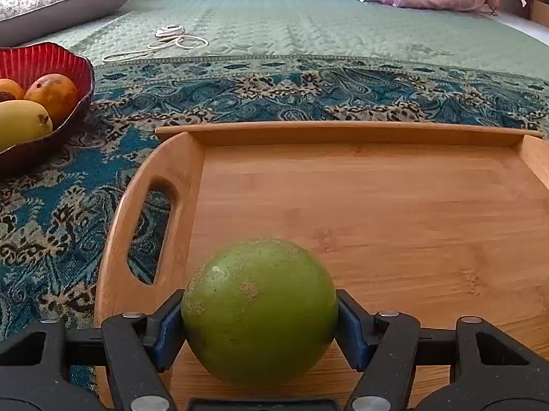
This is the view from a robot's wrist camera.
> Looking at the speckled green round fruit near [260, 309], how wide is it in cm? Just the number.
5.3
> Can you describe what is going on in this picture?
A black two-fingered gripper is holding a round green fruit over a wooden tray. The tray rests on a teal patterned cloth, with a red bowl of fruit to the left. Behind them is a pale green cover with a white cord lying on it.
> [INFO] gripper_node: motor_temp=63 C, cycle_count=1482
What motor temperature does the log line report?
63 C
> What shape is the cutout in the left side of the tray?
It is a long, rounded slot.
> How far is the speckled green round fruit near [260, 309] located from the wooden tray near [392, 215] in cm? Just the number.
15.7
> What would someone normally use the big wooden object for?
It is normally used for carrying and serving food or drinks.
